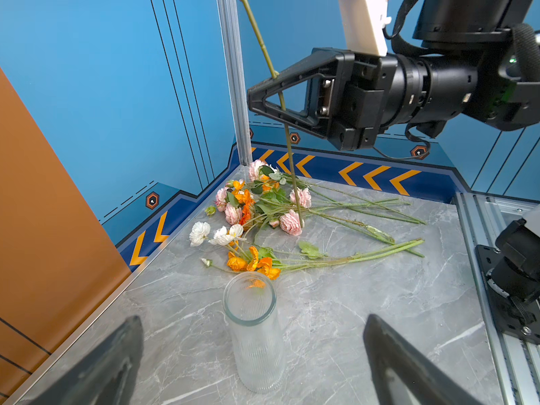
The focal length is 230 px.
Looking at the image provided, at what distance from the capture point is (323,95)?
203 millimetres

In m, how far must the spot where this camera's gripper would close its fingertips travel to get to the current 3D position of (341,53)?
0.194

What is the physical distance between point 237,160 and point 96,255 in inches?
23.80

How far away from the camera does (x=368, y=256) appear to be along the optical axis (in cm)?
56.7

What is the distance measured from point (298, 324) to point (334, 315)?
7.3 centimetres

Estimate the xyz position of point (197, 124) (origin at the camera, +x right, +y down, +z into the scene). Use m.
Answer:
(-0.234, -0.233, 0.701)

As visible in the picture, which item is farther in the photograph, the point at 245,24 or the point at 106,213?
the point at 245,24

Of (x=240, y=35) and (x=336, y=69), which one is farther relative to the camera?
(x=240, y=35)

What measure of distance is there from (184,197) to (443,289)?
0.695m

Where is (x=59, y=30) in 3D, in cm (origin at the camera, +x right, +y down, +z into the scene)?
(-35.7, -27.4, 35.4)

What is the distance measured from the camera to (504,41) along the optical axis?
201mm

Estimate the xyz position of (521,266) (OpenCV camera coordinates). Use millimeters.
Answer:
(420, 100, 416)

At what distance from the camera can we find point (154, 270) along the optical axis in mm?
560

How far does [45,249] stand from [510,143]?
1077 millimetres

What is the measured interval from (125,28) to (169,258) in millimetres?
502

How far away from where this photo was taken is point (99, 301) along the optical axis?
0.519 meters

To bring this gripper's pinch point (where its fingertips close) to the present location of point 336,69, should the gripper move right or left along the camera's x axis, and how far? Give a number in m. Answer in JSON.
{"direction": "right", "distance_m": 0.061}

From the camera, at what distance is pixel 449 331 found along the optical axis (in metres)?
0.439

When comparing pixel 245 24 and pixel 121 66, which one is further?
pixel 245 24

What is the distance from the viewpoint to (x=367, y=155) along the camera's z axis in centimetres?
78.2

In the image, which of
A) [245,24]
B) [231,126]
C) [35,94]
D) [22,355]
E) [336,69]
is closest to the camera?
[336,69]

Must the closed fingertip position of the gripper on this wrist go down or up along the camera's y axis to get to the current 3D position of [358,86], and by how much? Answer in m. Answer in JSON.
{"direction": "up", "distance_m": 0.138}

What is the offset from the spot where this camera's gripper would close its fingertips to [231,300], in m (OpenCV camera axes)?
(-0.042, 0.066, 0.191)

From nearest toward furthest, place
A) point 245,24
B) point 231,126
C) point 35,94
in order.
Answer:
point 35,94 → point 245,24 → point 231,126

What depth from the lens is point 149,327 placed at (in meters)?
0.455

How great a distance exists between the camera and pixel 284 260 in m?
0.568

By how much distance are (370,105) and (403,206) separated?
607 mm
